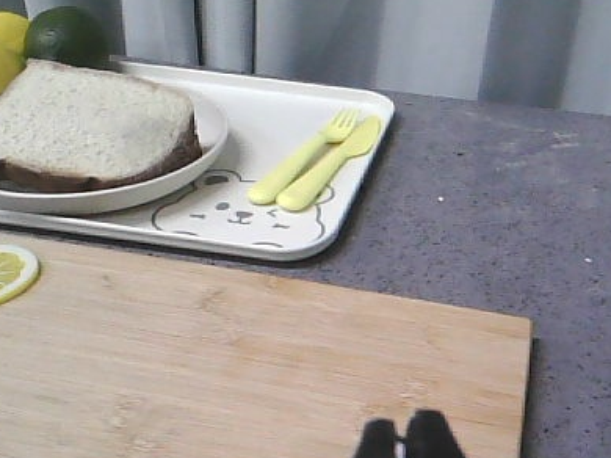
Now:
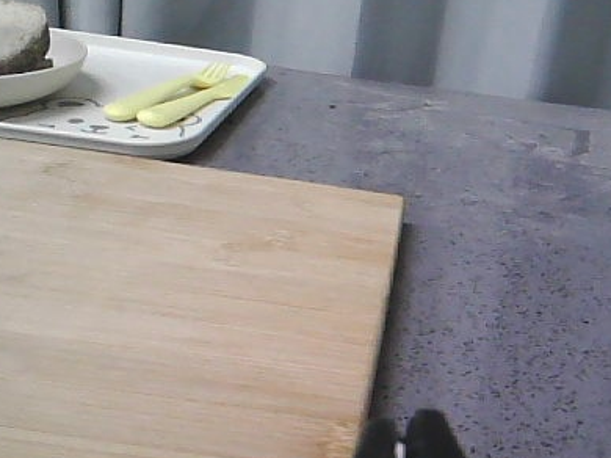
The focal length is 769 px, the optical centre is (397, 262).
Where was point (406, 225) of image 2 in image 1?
[534, 343]
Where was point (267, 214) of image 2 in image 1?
[401, 356]
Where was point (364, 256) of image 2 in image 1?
[493, 419]
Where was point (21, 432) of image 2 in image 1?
out of view
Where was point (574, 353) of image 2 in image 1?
out of view
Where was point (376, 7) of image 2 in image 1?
[505, 28]
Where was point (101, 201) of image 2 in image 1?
[253, 348]
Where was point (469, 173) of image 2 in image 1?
[598, 252]
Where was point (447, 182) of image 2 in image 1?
[575, 270]
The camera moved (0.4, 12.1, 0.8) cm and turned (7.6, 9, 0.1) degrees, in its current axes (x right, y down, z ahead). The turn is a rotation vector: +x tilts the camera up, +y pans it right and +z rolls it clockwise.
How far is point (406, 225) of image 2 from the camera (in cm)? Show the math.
In image 1: (534, 343)
Lens distortion: small
Corrected for the turn = (534, 343) rotated by (-7.6, -9, -0.1) degrees = (414, 446)
Disparity in y = 446 - 225 = 221 px
Pixels from centre = 446 - 262 = 184 px
Depth = (focal length * move down - pixels from centre * move ahead) / disparity = (769 * 12.1 - 184 * 0.8) / 221 = (9304.9 - 147.2) / 221 = 9157.7 / 221 = 41.4 cm
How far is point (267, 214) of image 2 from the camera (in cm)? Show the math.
In image 1: (401, 356)
Lens distortion: small
Corrected for the turn = (401, 356) rotated by (-7.6, -9, -0.1) degrees = (278, 464)
Disparity in y = 464 - 214 = 250 px
Pixels from centre = 464 - 262 = 202 px
Depth = (focal length * move down - pixels from centre * move ahead) / disparity = (769 * 12.1 - 202 * 0.8) / 250 = (9304.9 - 161.6) / 250 = 9143.3 / 250 = 36.6 cm
